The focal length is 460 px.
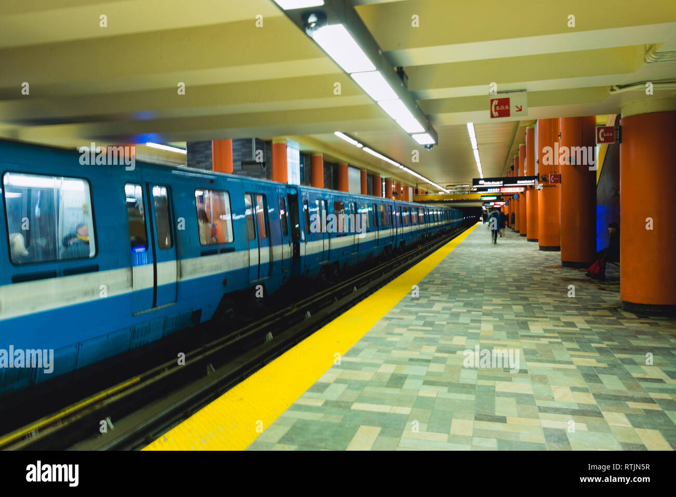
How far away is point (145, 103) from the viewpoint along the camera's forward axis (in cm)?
846

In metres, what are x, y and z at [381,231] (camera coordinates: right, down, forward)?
(1.71, -0.66, 17.89)

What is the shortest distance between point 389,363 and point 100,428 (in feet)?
9.67

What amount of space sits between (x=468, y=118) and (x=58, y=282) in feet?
26.4

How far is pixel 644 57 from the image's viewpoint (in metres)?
6.13

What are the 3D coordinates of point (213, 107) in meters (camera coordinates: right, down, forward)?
(-2.29, -2.61, 8.52)

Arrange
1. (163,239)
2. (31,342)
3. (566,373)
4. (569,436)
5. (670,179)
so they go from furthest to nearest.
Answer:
(670,179), (163,239), (566,373), (31,342), (569,436)

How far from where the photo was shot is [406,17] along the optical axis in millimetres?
5469

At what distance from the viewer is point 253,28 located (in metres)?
5.91

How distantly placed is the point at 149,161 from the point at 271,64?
216 centimetres

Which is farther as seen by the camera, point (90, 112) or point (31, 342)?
point (90, 112)

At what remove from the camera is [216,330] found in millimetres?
7453

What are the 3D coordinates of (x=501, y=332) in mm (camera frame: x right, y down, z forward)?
(2292, 1188, 6480)

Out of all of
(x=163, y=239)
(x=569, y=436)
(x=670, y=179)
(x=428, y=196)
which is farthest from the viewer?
(x=428, y=196)

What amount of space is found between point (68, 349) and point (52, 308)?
1.52ft

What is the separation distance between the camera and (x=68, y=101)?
8500mm

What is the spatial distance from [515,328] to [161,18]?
6.14m

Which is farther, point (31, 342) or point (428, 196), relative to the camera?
point (428, 196)

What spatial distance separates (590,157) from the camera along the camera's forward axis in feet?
43.7

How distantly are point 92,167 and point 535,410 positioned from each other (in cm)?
483

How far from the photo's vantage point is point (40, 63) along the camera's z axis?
6.57 m

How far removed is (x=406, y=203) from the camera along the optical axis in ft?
78.3

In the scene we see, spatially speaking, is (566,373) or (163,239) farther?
(163,239)
